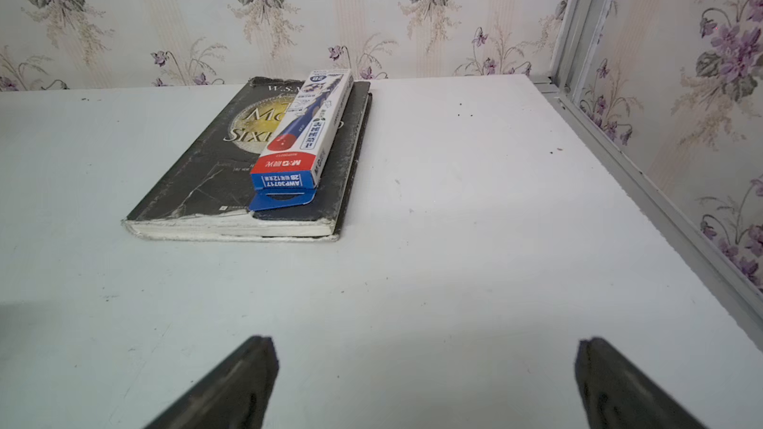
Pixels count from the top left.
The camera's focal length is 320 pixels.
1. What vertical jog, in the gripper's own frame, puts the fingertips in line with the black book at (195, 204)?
Down 4.0 centimeters.
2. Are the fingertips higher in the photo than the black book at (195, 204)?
No.
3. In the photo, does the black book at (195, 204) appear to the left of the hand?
Yes.
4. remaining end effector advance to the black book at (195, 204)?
14.1 centimeters.
